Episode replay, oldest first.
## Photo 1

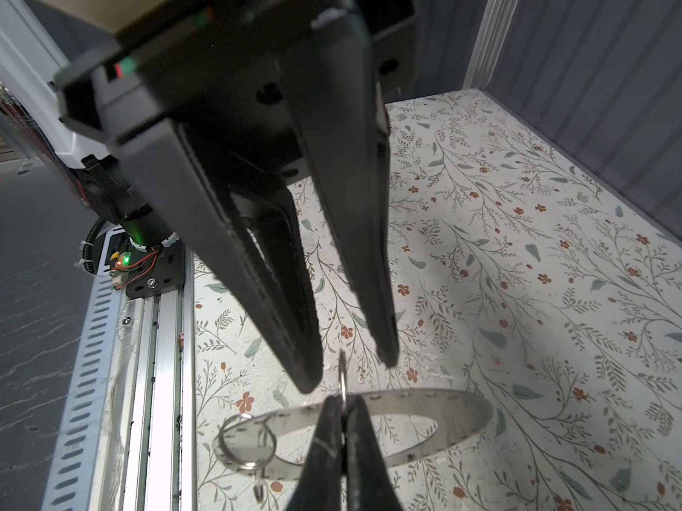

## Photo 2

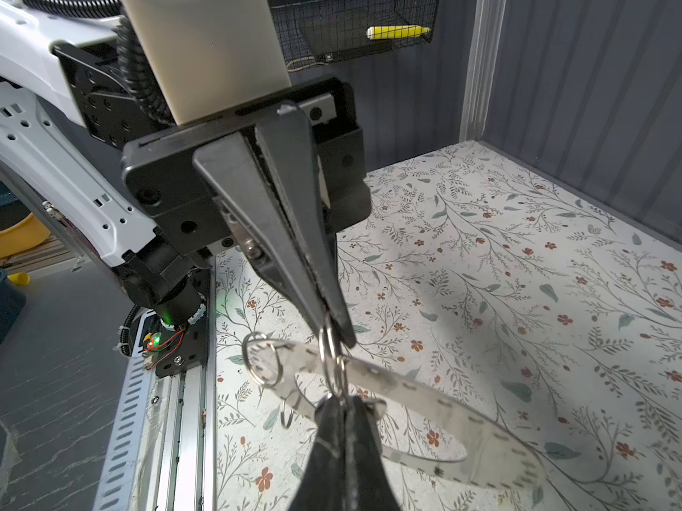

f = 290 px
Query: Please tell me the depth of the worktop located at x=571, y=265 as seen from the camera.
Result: 44.1 centimeters
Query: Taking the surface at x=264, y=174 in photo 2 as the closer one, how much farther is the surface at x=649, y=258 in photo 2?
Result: 31.7 centimeters
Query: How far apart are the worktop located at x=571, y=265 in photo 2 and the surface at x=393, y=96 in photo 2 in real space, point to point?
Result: 50.7 centimeters
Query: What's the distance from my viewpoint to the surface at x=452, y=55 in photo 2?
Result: 67.8 centimeters
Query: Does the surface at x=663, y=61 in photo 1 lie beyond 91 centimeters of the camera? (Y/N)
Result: N
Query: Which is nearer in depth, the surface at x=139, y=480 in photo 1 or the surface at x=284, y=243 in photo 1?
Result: the surface at x=284, y=243 in photo 1
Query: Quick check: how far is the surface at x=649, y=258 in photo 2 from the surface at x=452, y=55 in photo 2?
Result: 55.8 centimeters
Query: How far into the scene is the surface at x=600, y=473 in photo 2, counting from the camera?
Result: 27.2 centimeters
